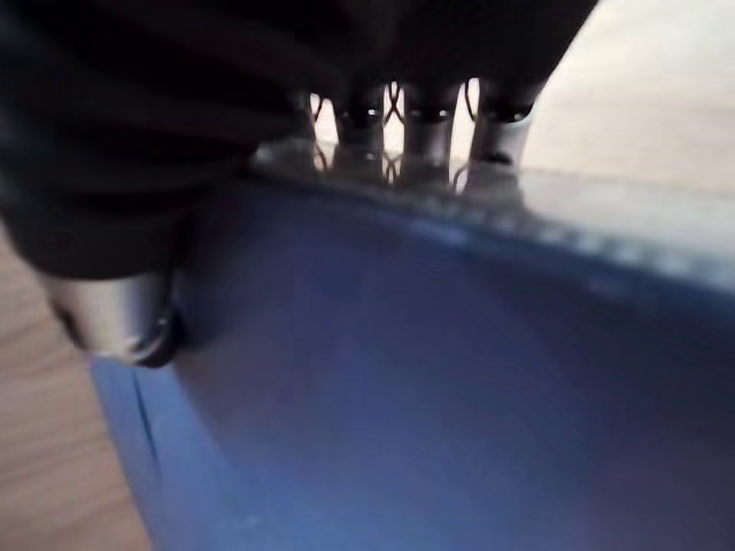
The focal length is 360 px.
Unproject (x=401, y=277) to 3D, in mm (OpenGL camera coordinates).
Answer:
(8, 2, -54)

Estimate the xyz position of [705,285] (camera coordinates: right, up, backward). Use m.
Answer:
(0.035, 0.001, -0.036)

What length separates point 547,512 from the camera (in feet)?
0.165

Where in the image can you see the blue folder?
[435, 379]

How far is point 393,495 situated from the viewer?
6.7cm

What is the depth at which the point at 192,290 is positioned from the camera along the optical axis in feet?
0.288

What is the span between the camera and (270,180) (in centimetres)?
6.4

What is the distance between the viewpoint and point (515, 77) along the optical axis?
0.241ft

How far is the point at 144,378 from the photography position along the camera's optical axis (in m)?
0.122

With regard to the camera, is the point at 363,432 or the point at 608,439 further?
the point at 363,432

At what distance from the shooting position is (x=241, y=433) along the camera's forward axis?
0.092 meters

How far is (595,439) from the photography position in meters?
0.044

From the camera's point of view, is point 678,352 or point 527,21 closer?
point 678,352

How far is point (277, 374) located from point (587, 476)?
5.6 centimetres

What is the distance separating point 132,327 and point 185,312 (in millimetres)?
14

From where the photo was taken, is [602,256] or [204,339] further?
[204,339]

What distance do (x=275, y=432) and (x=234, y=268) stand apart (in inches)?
1.52

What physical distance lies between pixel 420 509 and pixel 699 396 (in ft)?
0.147
